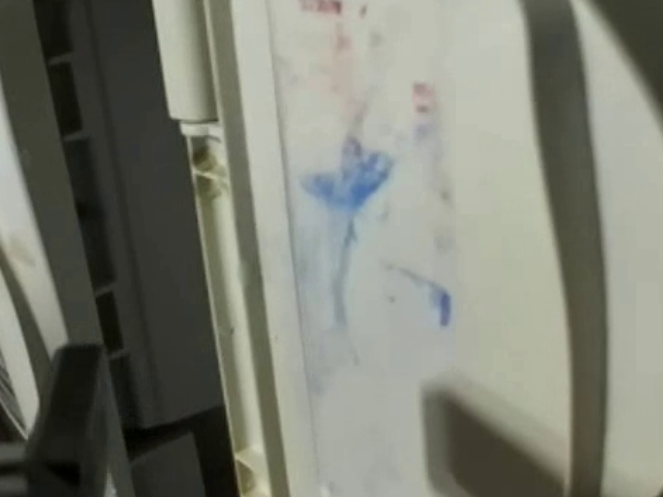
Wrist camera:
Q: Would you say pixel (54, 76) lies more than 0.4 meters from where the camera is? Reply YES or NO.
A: NO.
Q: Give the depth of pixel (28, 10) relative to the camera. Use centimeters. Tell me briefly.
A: Looking through the camera, pixel (28, 10) is about 29.5 centimeters away.
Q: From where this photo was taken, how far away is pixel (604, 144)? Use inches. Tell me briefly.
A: In camera coordinates, pixel (604, 144) has a depth of 6.6 inches.
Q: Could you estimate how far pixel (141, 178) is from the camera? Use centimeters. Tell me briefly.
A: In this image, the depth of pixel (141, 178) is roughly 33.0 centimeters.
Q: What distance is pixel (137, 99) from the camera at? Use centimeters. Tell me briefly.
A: From the lens, pixel (137, 99) is about 31.3 centimeters away.
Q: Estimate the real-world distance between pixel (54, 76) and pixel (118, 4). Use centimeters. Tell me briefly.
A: Measured point to point, pixel (54, 76) and pixel (118, 4) are 3.4 centimeters apart.
